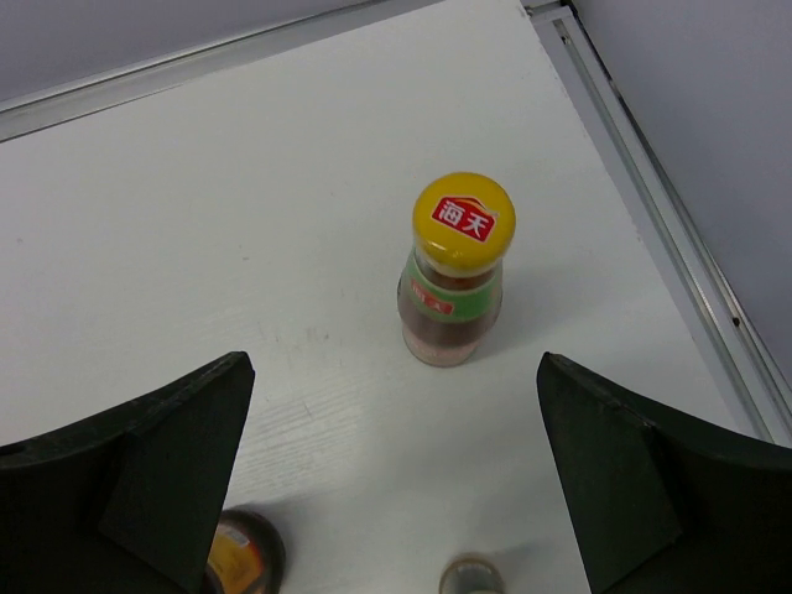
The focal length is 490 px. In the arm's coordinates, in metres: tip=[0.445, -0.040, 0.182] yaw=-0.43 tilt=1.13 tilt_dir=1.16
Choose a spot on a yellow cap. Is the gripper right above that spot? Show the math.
Yellow cap: pixel (463, 213)
Going straight down, the gripper lands at: (408, 401)
Gap right in the image ≈ 0.023 m
Gap up in the image ≈ 0.044 m
Image right, in the arm's axes = (cos(yaw), sin(yaw)) = (cos(-0.43), sin(-0.43)) = (0.909, -0.417)
Image up, in the arm's axes = (-sin(yaw), cos(yaw)) = (0.417, 0.909)
Move = gap right · image right + gap up · image up = 0.023 · (0.909, -0.417) + 0.044 · (0.417, 0.909) = (0.039, 0.030) m
New position = tip + move = (0.445, -0.040) + (0.039, 0.030) = (0.484, -0.010) m
Length of the move = √(0.039² + 0.030²) = 0.049 m
Lined up (within 0.02 m)? 0.049 ≥ 0.02, so no
